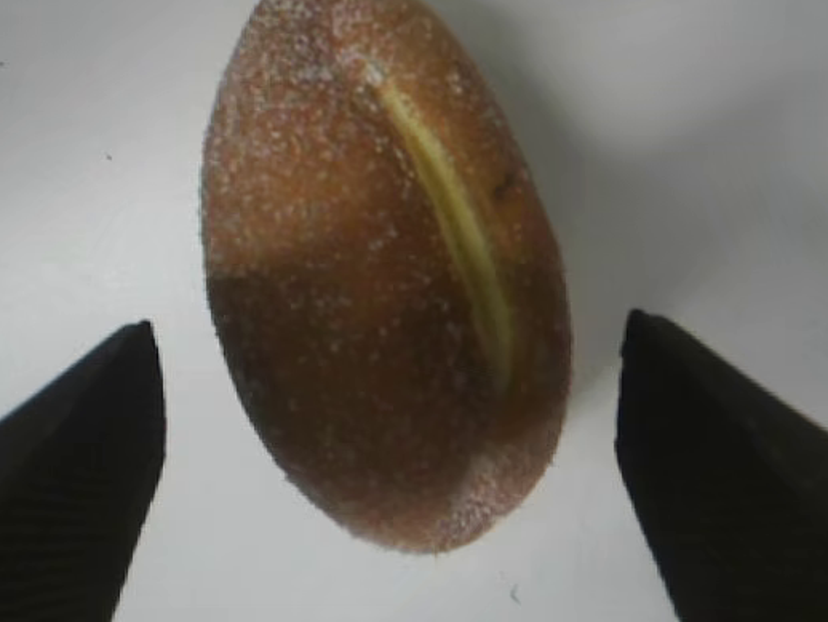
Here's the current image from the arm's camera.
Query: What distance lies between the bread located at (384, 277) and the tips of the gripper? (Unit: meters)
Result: Roughly 0.015 m.
